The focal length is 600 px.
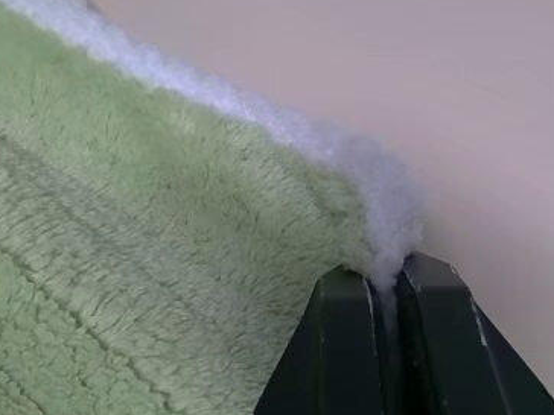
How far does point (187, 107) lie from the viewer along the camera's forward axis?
10.8 cm

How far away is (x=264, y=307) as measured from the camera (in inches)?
3.64

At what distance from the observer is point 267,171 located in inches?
3.90

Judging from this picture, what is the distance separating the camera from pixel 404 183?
0.094 m

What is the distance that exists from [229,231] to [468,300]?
42 millimetres

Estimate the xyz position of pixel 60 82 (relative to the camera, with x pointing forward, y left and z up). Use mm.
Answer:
(119, 41, 24)

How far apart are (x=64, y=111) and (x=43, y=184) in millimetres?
17

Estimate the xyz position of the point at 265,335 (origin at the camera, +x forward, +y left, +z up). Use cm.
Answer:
(9.0, 0.2, -1.9)

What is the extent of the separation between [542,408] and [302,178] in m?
0.050

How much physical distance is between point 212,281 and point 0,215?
3.6cm

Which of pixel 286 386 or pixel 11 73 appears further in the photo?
pixel 11 73

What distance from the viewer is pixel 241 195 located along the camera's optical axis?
10.0 cm

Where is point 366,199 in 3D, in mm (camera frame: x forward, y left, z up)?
(89, -13, 1)

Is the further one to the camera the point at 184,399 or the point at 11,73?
the point at 11,73

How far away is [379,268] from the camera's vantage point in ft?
0.266

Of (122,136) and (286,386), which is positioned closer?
(286,386)

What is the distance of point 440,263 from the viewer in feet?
0.264

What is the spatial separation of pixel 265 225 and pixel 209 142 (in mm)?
19

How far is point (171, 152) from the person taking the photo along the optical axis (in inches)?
4.23

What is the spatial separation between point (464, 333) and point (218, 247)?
0.150 feet

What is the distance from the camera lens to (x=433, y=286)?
74 mm
